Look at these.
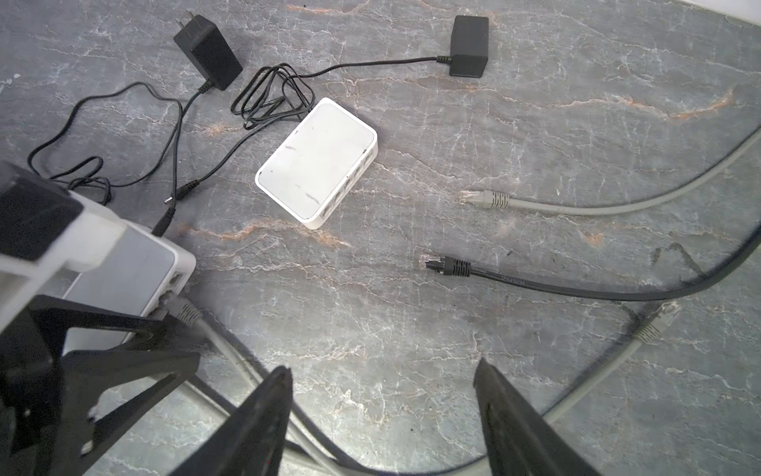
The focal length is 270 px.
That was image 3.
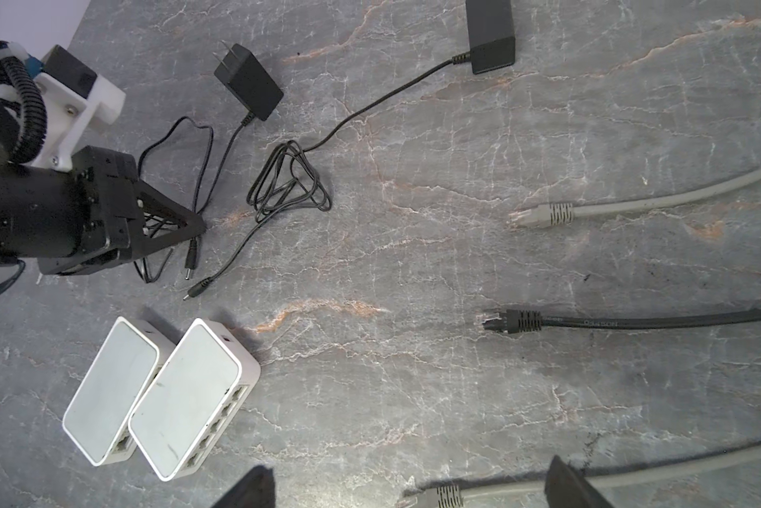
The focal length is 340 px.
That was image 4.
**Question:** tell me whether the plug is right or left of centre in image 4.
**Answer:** Left

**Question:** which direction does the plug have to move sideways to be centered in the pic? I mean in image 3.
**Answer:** Right

